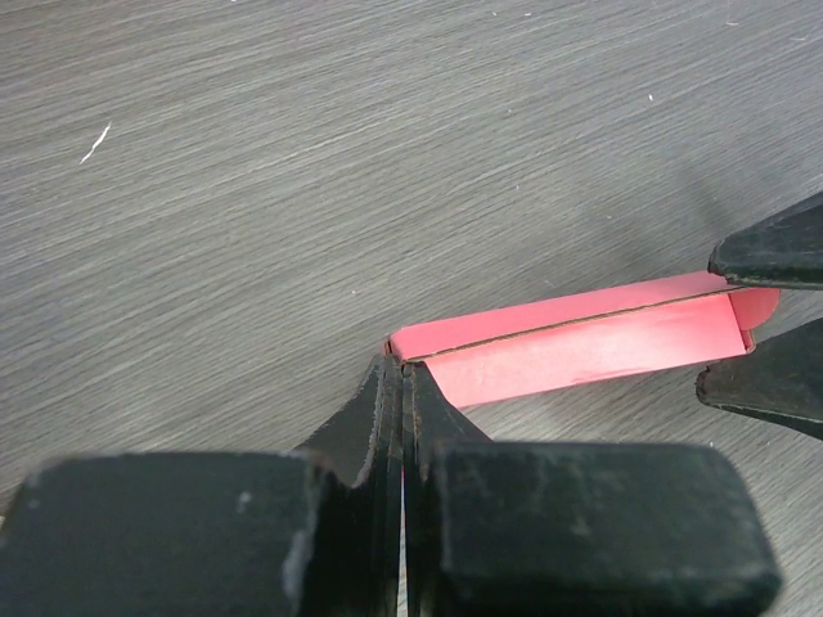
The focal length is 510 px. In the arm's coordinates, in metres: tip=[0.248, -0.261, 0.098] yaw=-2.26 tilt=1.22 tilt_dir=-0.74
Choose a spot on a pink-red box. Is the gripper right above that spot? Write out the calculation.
Pink-red box: at (579, 347)
Going straight down, the gripper lands at: (377, 413)
Offset right in the picture ≈ 0.055 m
Offset up in the picture ≈ 0.008 m
Picture right, in the arm's axes = (cos(yaw), sin(yaw)) = (cos(-2.26), sin(-2.26)) = (-0.636, -0.772)
Picture up, in the arm's axes = (-sin(yaw), cos(yaw)) = (0.772, -0.636)
Move = offset right × picture right + offset up × picture up = 0.055 × (-0.636, -0.772) + 0.008 × (0.772, -0.636) = (-0.029, -0.048) m
Goal = tip + move = (0.248, -0.261) + (-0.029, -0.048) = (0.219, -0.309) m
Distance to move = √((-0.029)² + (-0.048)²) = 0.056 m
Lined up (within 0.02 m)? 0.056 ≥ 0.02, so no
